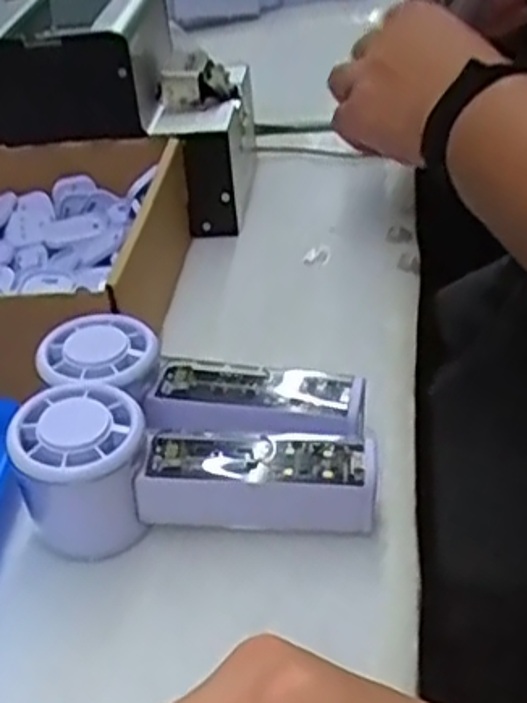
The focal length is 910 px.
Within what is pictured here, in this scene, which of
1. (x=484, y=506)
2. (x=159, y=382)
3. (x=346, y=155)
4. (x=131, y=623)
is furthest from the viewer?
(x=346, y=155)

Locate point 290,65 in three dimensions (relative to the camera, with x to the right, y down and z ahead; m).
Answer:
(0.034, -0.381, 1.249)

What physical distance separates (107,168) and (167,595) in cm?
33.4

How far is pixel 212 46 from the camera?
1.18 m

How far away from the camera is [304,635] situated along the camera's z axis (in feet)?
1.17

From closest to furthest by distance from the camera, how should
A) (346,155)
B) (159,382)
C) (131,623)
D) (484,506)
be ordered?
(131,623)
(159,382)
(484,506)
(346,155)

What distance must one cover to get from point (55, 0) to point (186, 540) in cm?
47.4

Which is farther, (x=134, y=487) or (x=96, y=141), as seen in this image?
(x=96, y=141)

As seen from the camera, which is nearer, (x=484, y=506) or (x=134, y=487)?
(x=134, y=487)

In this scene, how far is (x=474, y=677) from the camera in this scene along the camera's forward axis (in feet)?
2.00

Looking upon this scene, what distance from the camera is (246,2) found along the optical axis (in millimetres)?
1098

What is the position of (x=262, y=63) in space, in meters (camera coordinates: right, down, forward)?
(-0.002, -0.386, 1.255)

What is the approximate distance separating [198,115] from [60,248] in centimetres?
12.8

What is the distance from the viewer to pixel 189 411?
0.42 m

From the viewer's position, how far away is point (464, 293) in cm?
84.4

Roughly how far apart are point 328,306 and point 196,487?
0.22m

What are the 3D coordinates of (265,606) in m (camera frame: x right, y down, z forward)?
(0.001, 0.104, 0.362)

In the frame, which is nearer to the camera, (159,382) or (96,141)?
(159,382)

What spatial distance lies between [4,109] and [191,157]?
0.412ft

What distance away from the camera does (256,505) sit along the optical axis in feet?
1.24

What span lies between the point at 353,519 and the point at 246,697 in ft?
0.52

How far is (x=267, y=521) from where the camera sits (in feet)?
1.25

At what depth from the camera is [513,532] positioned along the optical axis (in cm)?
56.0
